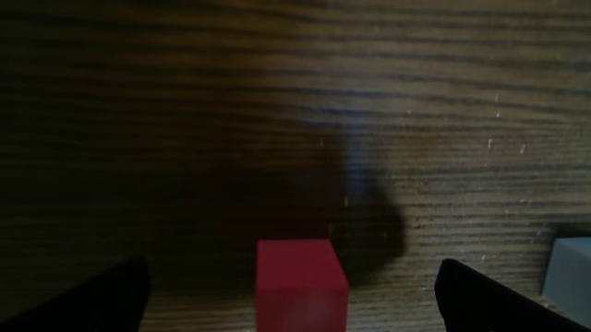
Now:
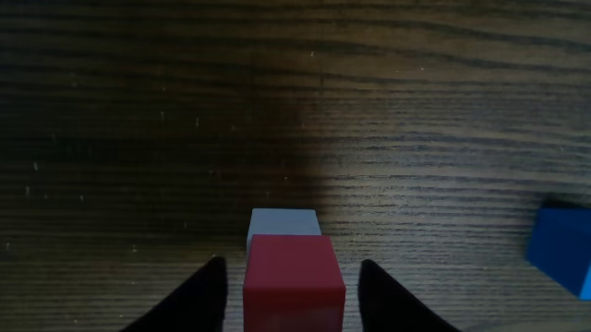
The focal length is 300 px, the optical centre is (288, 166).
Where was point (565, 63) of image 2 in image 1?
out of view
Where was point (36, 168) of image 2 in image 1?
[347, 203]
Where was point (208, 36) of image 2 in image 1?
[554, 59]
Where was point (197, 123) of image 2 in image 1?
[522, 150]
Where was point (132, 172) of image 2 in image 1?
[446, 205]
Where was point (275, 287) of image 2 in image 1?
on the gripper
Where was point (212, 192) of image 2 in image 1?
[521, 222]
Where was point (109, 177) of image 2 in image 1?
[421, 211]
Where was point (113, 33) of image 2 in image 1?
[460, 57]
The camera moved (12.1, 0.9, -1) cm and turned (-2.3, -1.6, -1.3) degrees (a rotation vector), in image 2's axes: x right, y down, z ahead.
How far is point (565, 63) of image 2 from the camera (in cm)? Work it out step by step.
Match in image 1: out of view, so can't triangulate
Estimated depth ≈ 11.3 cm
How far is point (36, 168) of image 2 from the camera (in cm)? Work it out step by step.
Match in image 1: (347, 203)
Lens distortion: small
Without the rotation = (347, 203) rotated by (2.3, 1.6, 1.3) degrees = (355, 192)
Disparity in x = 355 - 36 = 319 px
Pixels from centre = 355 - 288 = 67 px
Depth = (focal length · move right - pixels from centre · move ahead) / disparity = (300 · 12.1 - 67 · (-1)) / 319 = (3630 - (-67)) / 319 = 3697 / 319 = 11.6 cm
